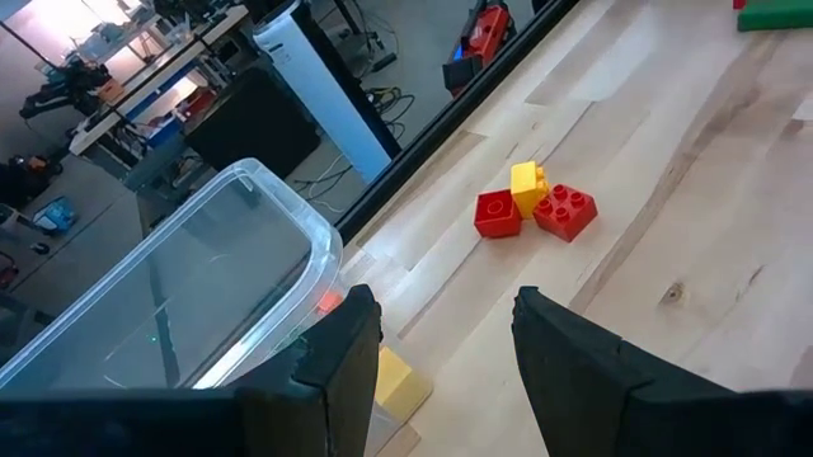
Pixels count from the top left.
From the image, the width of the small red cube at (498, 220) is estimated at 3 centimeters.
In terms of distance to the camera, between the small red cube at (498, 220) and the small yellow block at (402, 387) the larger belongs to the small red cube.
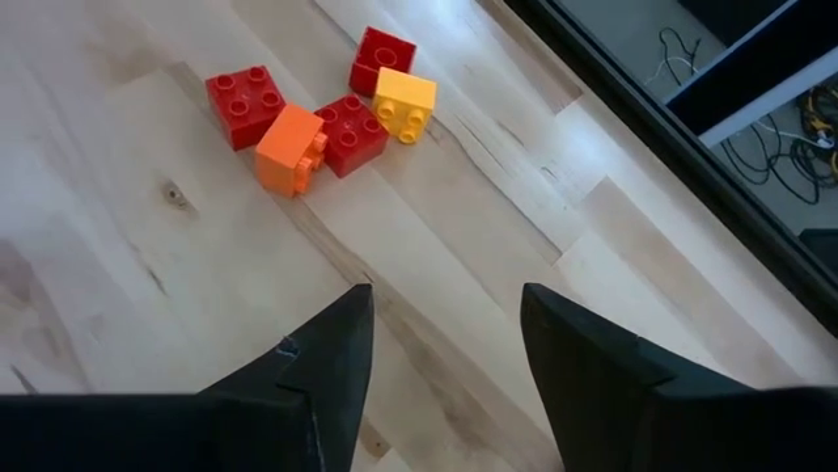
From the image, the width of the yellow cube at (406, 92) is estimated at 3 centimeters.
